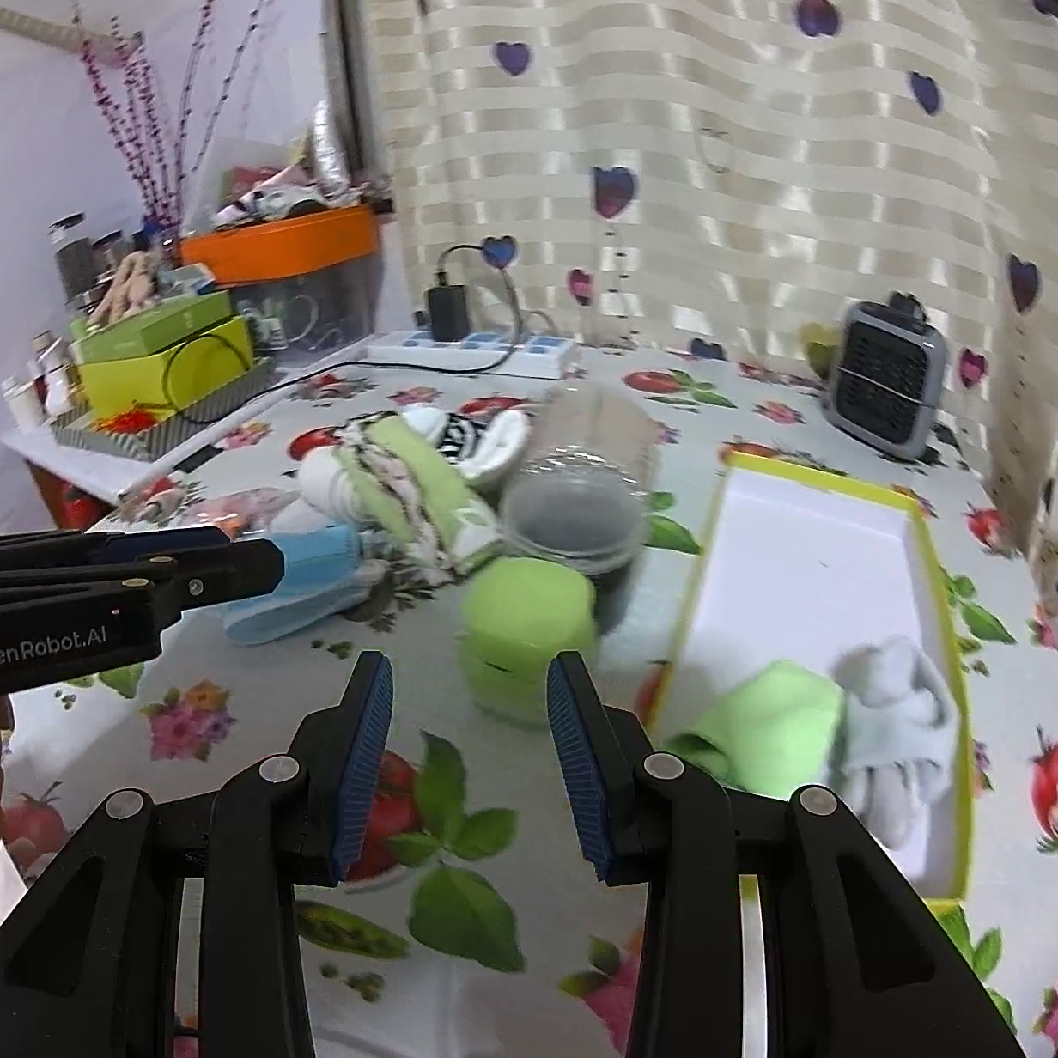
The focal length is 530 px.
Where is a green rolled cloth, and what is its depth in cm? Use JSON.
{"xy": [525, 629], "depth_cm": 19.5}
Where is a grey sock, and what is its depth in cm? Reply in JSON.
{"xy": [898, 697], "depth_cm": 14.6}
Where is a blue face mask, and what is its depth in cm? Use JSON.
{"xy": [314, 573], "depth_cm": 28.5}
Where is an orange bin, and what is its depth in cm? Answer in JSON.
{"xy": [288, 242], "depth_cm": 57.2}
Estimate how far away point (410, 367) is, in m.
0.627
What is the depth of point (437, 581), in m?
0.299
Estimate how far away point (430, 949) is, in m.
0.147
